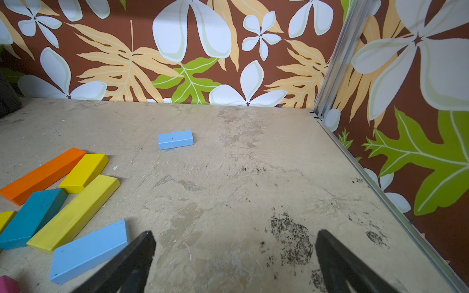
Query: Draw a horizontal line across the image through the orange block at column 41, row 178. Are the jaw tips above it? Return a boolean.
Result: False.
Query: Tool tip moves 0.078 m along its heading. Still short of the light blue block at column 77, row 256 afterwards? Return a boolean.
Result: False
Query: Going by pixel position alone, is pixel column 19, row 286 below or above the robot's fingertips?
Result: Pixel column 19, row 286 appears below the robot's fingertips in the image.
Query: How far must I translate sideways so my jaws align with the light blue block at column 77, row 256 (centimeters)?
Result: Best guess: 15 cm to the left.
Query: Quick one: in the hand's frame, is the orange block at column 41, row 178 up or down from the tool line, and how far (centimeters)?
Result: In the gripper frame, the vertical correction needed to align with the orange block at column 41, row 178 is 5 cm down.
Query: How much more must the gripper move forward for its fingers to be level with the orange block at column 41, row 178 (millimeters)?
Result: 116 mm forward.
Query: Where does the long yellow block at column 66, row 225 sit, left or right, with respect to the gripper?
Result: Left, as far as I can tell.
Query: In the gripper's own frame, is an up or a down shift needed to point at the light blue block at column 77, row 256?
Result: To aim directly at the light blue block at column 77, row 256, the end effector must shift, in its own frame, down.
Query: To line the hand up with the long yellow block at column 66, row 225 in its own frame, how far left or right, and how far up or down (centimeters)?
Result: It's 19 cm to the left and 7 cm down.
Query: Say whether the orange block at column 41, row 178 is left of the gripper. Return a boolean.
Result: True
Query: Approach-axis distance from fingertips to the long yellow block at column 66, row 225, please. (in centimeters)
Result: 6 cm from the fingertips.
